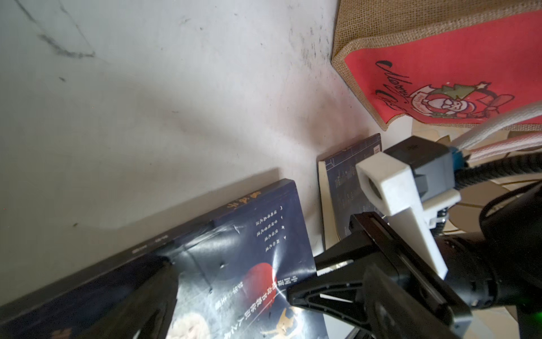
Input: Tell me how far into the scene the point at [78, 80] sits, measured from the camera. I need it in inches.
Output: 3.0 in.
Input: How far into the scene is the point at [48, 278], counting from the camera, in inches?
Output: 2.9 in or so.
Input: the depth at the point at [102, 143], in inches?
Output: Its depth is about 3.3 in.
Input: Depth estimate for the point at [115, 135], please. I need it in inches.
Output: Estimated at 3.4 in.
Input: Which is closer to the camera if you compare the point at [116, 287] and the point at [277, 174]?
Output: The nearer one is the point at [116, 287].
Input: the depth at the point at [132, 258], in inches?
Output: Approximately 3.4 in.
